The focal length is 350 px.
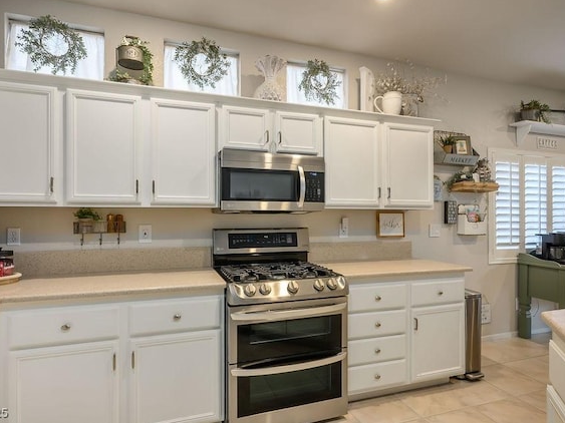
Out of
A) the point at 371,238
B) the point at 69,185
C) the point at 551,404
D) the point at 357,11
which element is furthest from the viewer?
the point at 371,238

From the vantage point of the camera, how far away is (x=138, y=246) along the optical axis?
2.51 meters

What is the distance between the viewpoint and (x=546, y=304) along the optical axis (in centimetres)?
409

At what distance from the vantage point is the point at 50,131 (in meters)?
2.03

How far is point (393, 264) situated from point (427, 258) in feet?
2.37

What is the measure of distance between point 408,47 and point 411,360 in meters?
2.58

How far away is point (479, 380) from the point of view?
2.89m

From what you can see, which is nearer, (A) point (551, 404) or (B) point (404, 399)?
(A) point (551, 404)

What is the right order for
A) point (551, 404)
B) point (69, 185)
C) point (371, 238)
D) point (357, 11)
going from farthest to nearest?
1. point (371, 238)
2. point (357, 11)
3. point (69, 185)
4. point (551, 404)

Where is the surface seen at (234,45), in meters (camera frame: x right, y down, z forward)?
(-0.39, -1.33, 2.78)

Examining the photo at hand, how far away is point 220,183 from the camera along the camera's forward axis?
237 centimetres

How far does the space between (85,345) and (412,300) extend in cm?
216

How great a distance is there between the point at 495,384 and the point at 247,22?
345 centimetres

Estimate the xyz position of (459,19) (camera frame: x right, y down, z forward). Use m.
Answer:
(1.30, -1.42, 2.61)

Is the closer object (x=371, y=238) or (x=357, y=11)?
(x=357, y=11)

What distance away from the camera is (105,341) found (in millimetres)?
1866

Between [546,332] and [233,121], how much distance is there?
4.21 meters

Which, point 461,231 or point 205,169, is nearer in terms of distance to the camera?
point 205,169

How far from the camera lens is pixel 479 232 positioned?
361cm

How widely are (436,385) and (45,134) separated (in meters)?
3.29

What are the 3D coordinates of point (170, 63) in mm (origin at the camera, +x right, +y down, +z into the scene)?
(-865, -1137, 2643)

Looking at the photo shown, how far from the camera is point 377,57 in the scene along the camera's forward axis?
10.7 ft

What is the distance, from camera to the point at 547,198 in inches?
159
